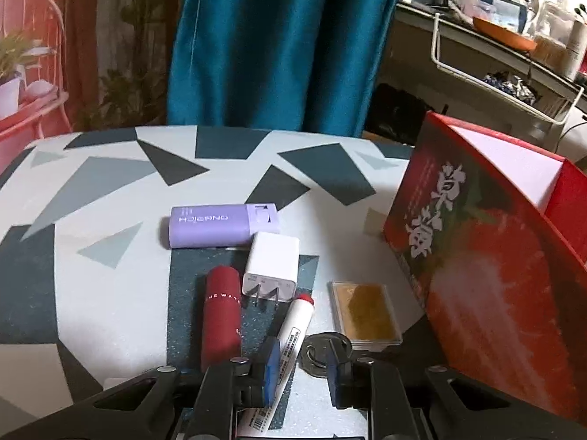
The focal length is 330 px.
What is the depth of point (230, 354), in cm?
17.2
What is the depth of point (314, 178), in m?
0.361
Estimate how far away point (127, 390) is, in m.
0.076
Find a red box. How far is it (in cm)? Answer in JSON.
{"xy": [505, 278], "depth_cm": 15.9}
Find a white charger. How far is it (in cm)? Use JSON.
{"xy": [271, 267], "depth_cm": 21.8}
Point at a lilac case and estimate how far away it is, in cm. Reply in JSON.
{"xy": [223, 225], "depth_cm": 24.4}
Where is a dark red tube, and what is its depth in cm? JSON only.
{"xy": [221, 316], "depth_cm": 18.6}
